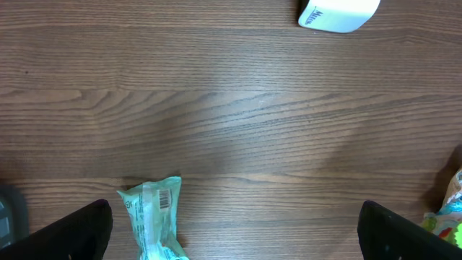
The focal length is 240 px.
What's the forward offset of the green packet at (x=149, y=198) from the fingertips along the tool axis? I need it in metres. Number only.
0.166

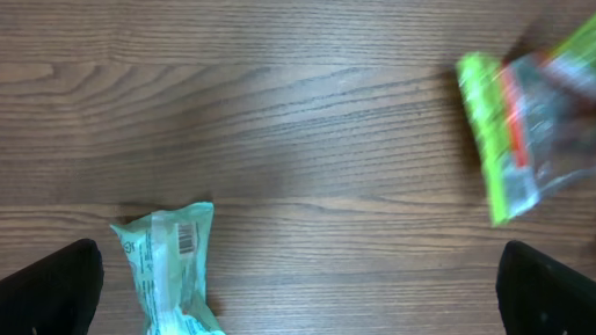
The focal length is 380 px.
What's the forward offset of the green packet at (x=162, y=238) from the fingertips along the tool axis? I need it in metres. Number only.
0.166

